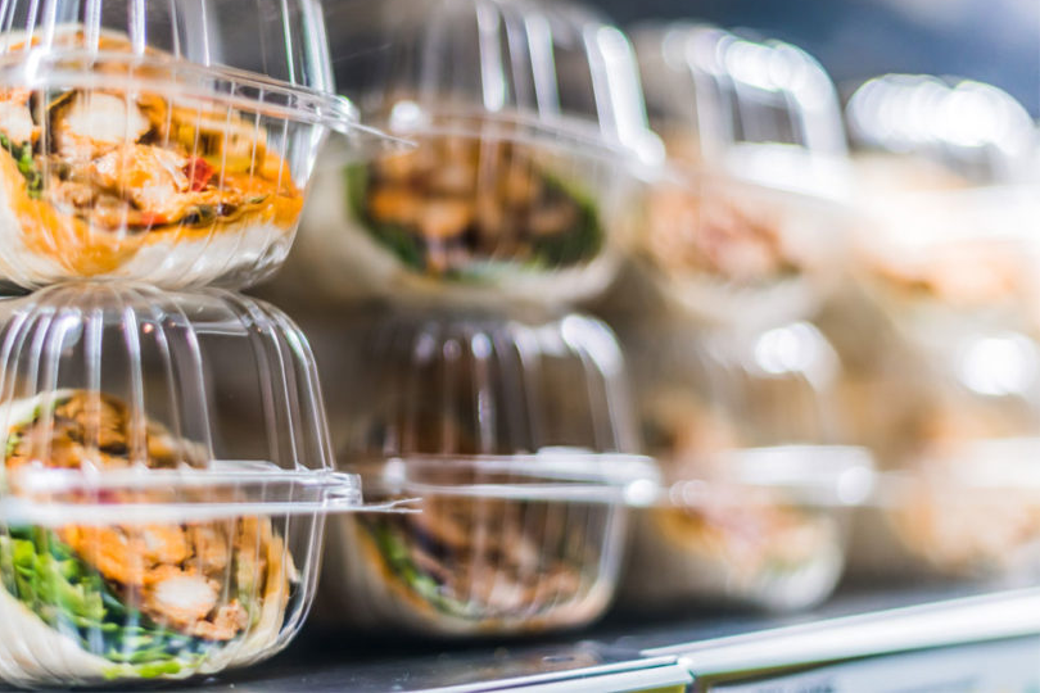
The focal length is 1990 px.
Which sits further from the lens, point 262,22 or point 699,284? Answer: point 699,284
Which of the tortilla wrap at 41,576 and the ribbed plastic dome lid at 485,58 is the camera farther from? Answer: the ribbed plastic dome lid
In this picture, how far from the camera is the stacked food container at 475,309? Answer: 589mm
What's the distance from my viewpoint to point 7,282? Answer: 488mm
how far away is point 688,272 from the camera in this shot Answer: 645mm
In three-dimensional space, how far apart are the tortilla wrap at 41,576 and the ribbed plastic dome lid at 485,58? Answer: 218mm
How distant is the stacked food container at 475,309 from point 7,282? Answer: 156mm
